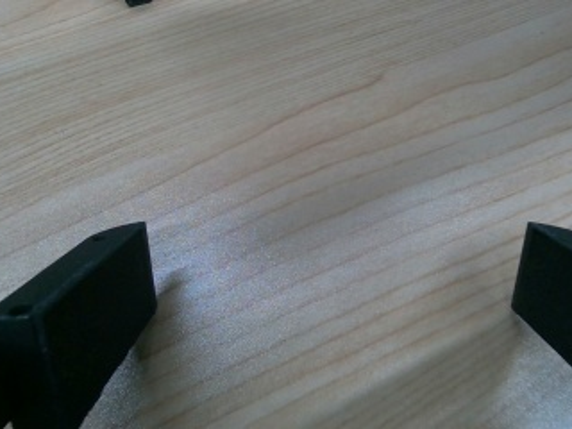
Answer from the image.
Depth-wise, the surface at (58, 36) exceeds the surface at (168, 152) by 2.8 cm.
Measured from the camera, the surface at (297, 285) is 12.9 cm away.
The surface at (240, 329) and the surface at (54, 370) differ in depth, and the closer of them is the surface at (54, 370).
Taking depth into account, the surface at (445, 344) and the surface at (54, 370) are 10.6 cm apart.
